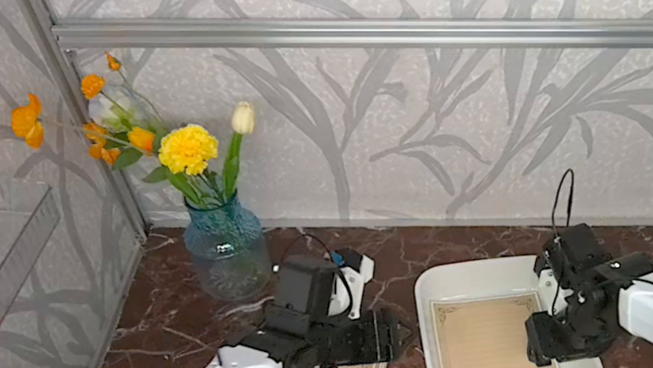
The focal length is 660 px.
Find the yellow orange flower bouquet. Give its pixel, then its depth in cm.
(118, 121), 101.7 cm
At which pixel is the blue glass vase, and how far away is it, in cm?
(225, 245), 103.8 cm
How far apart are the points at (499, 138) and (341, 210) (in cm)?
33.2
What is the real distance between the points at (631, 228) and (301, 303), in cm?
75.4
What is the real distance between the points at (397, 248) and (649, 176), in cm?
48.3
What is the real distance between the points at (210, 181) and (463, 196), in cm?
46.7
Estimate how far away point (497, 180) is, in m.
1.21
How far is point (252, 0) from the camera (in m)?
0.94
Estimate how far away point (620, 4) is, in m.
0.95
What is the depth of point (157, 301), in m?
1.12
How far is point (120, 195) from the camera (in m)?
1.17
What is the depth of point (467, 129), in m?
1.12
